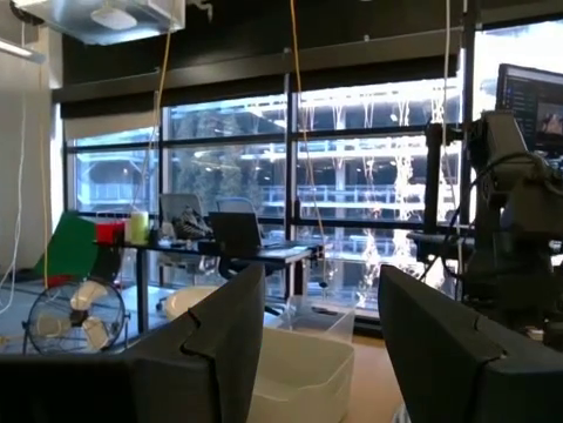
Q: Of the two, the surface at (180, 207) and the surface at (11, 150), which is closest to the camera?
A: The surface at (180, 207)
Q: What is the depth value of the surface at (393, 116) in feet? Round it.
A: 11 feet
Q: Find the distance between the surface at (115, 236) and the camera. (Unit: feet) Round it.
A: 9 feet
